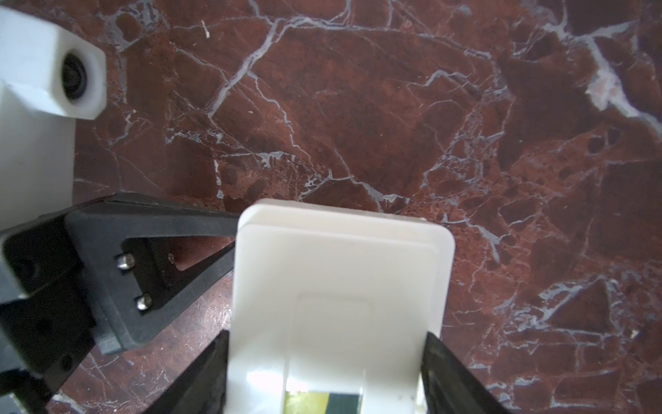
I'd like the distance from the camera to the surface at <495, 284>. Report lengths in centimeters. 17.4 centimeters from the camera.
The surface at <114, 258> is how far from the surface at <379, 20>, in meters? Looks like 0.207 meters.
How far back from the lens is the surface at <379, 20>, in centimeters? Roughly 16.4 centimeters.
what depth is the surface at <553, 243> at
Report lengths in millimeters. I'd say 169 millimeters.
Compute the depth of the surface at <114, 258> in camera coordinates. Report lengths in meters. It's 0.107 meters away.
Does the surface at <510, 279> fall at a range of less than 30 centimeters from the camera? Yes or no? Yes.
